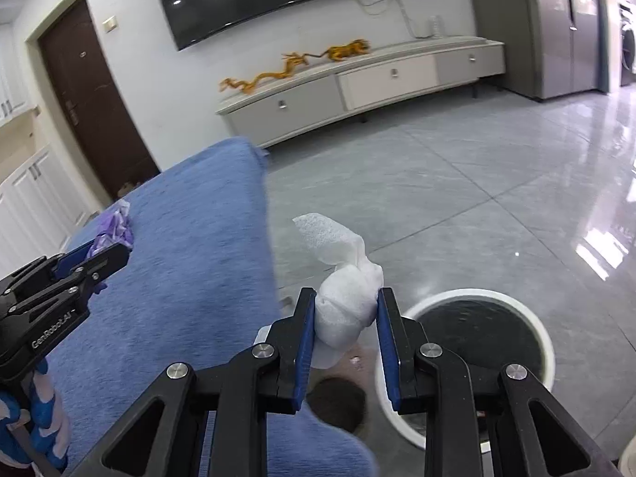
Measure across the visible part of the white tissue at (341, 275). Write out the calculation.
Actual size ≈ 5.6 cm
Edge pixels: (335, 221), (350, 346)
Apparent size = √((350 − 335)² + (346 − 221)²) = 126 px
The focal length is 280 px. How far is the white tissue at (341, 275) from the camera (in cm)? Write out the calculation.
Distance = focal length × actual size / apparent size = 280 × 5.6 / 126 = 12.4 cm
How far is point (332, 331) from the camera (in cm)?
11.1
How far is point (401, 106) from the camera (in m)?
1.73
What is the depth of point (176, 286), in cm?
25.5
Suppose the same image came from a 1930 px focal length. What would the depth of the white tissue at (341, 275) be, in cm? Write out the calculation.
Distance = focal length × actual size / apparent size = 1930 × 5.6 / 126 = 85.8 cm
